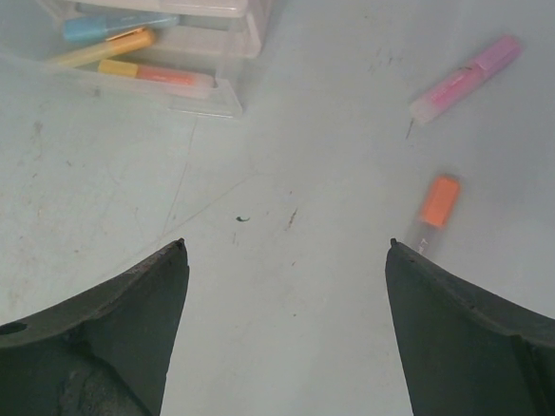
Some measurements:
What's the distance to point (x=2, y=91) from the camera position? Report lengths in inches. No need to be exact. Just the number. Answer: 17
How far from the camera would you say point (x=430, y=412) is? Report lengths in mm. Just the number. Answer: 102
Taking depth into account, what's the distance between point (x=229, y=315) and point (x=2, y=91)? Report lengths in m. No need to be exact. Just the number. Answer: 0.34
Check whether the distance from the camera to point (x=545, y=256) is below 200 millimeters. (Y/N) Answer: N.
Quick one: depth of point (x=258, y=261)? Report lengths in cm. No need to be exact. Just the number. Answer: 37
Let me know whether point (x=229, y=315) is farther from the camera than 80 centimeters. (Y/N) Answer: N.
